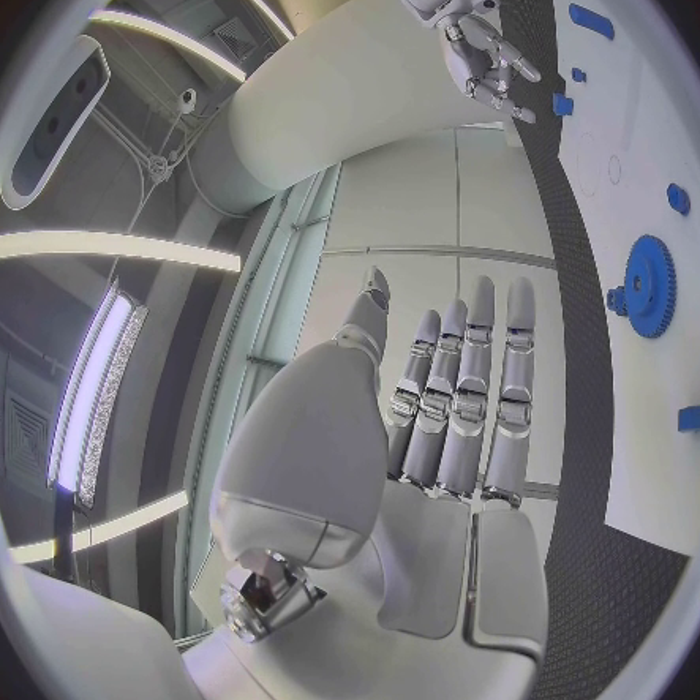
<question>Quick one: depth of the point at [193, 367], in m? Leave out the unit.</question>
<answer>1.7</answer>
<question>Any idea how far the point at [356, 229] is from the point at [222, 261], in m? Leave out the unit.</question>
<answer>1.0</answer>
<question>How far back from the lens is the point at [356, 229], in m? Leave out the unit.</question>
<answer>1.3</answer>
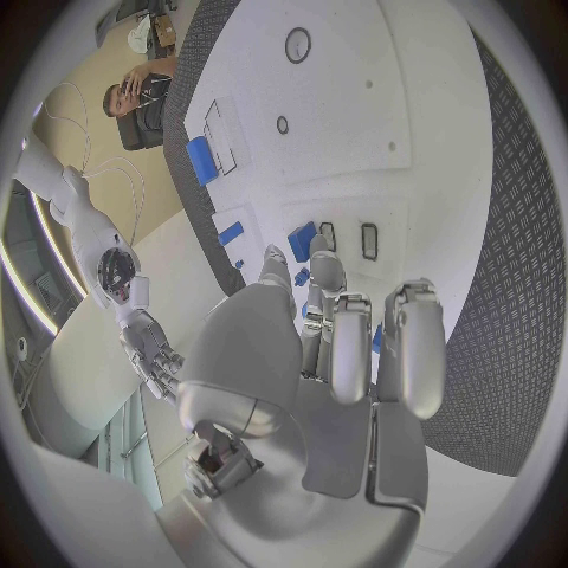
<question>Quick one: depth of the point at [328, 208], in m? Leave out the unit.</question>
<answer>0.1</answer>
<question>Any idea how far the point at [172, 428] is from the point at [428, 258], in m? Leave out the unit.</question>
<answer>1.5</answer>
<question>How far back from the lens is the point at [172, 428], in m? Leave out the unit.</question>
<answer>0.9</answer>
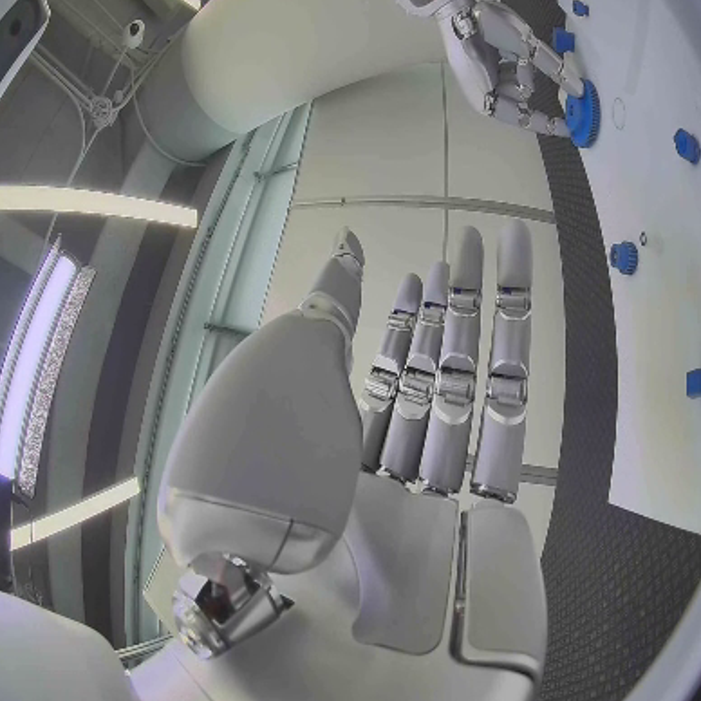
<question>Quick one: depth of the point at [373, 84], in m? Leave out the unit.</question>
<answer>1.2</answer>
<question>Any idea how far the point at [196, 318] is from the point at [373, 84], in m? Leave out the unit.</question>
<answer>2.0</answer>
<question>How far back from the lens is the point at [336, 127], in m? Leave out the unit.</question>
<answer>1.3</answer>
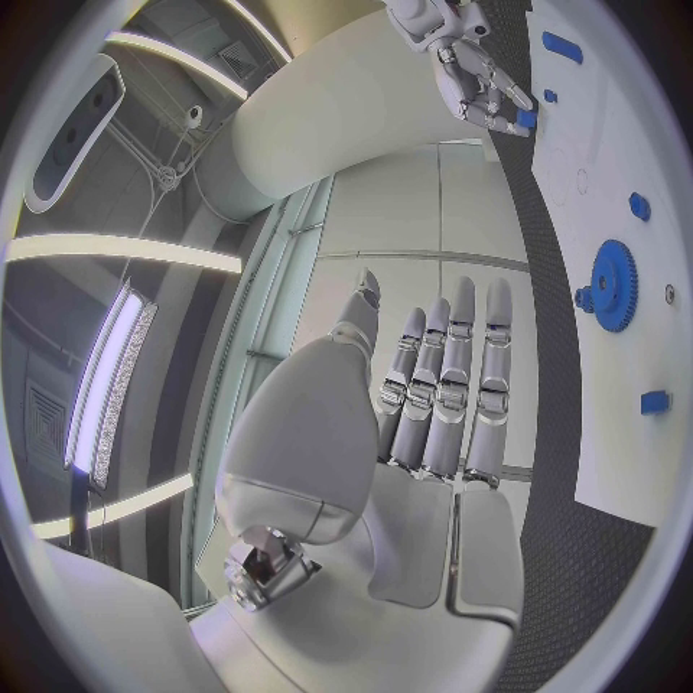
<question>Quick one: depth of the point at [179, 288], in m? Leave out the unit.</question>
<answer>1.4</answer>
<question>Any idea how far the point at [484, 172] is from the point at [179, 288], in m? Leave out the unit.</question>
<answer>2.6</answer>
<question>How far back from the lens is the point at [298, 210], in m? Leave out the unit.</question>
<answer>2.2</answer>
